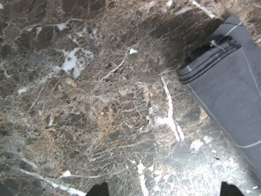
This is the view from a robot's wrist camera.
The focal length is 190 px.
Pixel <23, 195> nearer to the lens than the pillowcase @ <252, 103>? No
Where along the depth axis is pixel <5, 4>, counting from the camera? 21.0 cm
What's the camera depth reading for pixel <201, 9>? 19.2 cm
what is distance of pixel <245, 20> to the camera 18.8 cm
